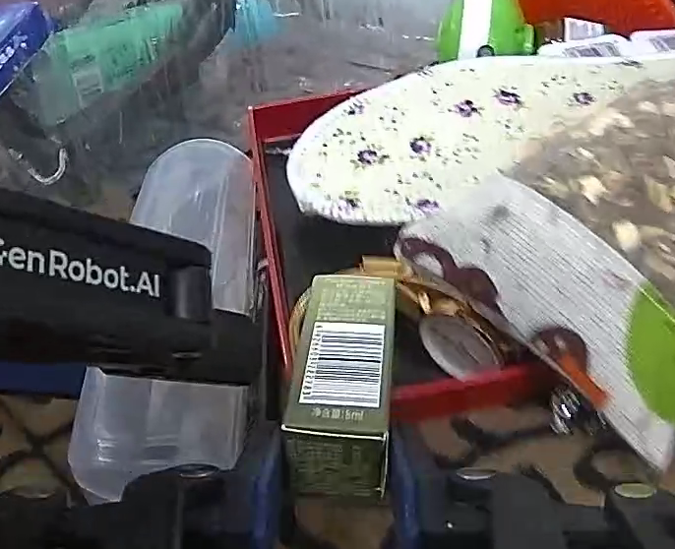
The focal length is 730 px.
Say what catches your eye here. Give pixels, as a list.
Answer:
- small green box [344,388]

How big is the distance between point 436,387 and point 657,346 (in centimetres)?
6.0

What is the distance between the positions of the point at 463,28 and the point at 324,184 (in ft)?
0.40

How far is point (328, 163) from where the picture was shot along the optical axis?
9.74 inches

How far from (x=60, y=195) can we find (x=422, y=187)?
15.3 cm

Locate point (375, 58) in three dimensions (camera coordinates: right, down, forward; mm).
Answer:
(19, -109, 359)

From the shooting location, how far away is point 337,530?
6.64 inches

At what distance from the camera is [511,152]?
0.24 metres

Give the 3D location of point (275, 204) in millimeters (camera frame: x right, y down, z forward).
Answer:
(-21, -24, 251)

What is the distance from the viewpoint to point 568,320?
0.538 feet

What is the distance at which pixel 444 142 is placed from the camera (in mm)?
249

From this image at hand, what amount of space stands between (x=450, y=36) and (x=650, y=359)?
0.21m

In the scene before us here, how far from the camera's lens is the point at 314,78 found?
1.120ft

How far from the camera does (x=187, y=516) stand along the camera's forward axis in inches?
3.61

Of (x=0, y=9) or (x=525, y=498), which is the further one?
(x=0, y=9)

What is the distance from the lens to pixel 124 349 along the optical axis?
0.10m

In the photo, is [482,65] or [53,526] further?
[482,65]

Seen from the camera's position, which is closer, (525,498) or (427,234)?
(525,498)
